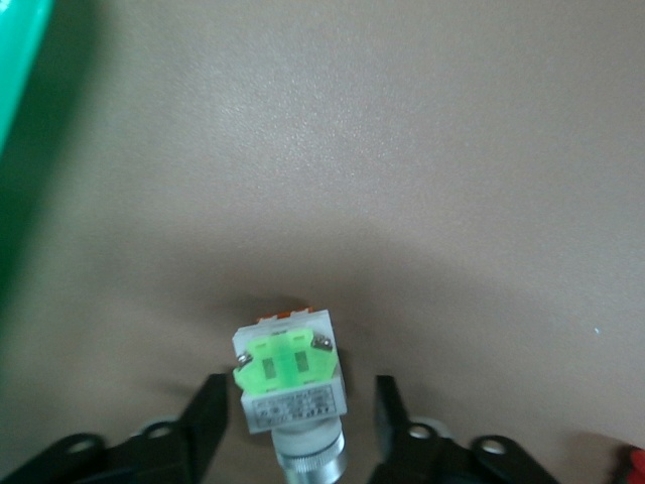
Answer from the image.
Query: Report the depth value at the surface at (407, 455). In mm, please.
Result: 102 millimeters
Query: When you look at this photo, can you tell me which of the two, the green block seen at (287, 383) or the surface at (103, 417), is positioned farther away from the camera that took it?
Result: the surface at (103, 417)
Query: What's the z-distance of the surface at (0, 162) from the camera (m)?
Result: 0.144 meters
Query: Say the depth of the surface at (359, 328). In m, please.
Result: 0.166 meters
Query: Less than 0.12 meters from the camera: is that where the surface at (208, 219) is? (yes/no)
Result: no
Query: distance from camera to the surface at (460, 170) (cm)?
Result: 15.9 centimeters
